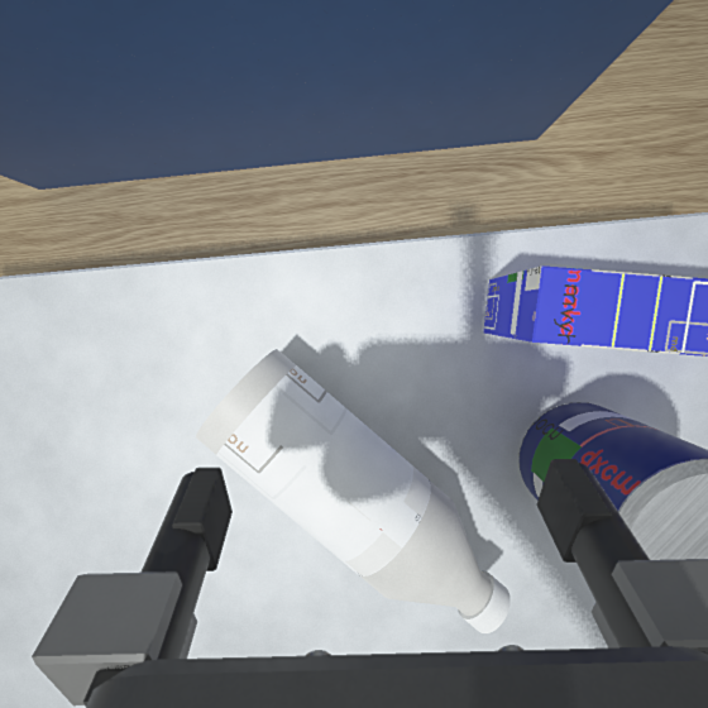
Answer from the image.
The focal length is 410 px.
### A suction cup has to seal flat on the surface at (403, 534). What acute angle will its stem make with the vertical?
20 degrees

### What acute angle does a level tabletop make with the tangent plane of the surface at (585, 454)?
90 degrees

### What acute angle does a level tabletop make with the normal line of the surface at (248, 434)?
88 degrees

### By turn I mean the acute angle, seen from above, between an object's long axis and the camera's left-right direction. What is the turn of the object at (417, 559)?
41 degrees

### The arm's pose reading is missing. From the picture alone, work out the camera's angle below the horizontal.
84 degrees

